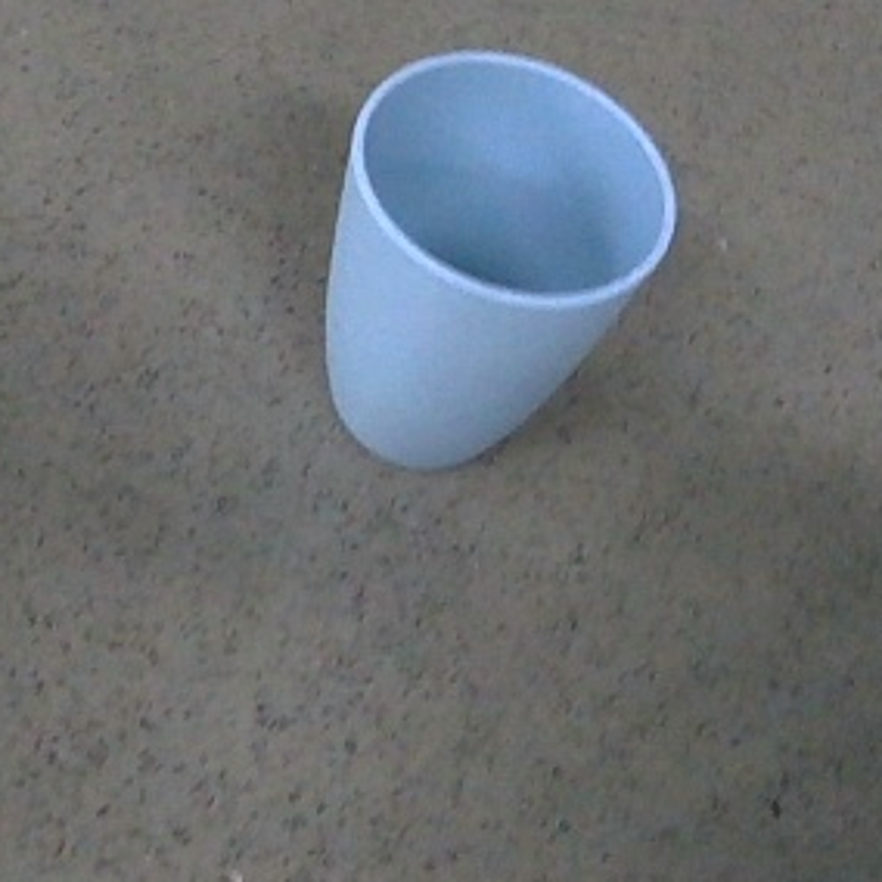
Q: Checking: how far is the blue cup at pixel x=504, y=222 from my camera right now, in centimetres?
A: It's about 35.0 centimetres away.
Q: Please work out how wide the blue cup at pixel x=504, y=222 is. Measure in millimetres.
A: 69 millimetres
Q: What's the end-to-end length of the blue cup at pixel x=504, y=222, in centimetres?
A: Around 11.2 centimetres, longest side.
